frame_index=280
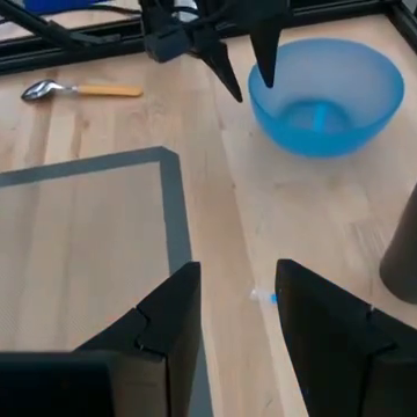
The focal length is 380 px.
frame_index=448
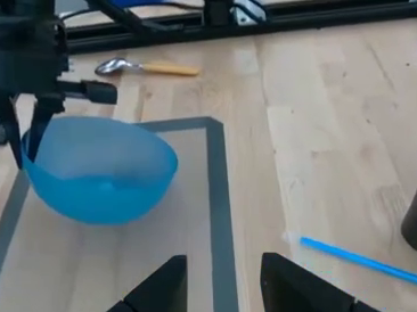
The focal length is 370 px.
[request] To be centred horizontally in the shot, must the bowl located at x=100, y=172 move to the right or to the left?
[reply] right
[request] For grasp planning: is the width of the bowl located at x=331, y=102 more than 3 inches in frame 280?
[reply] yes
